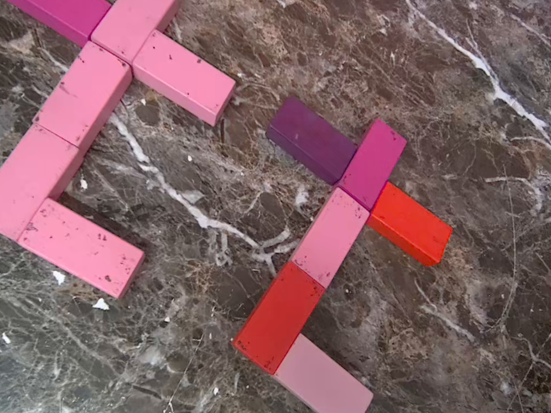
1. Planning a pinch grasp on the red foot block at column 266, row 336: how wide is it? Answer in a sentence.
In reality, the red foot block at column 266, row 336 is 3.1 centimetres wide.
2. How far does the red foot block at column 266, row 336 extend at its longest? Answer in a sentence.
Measured along its longest side, the red foot block at column 266, row 336 is about 6.0 centimetres.
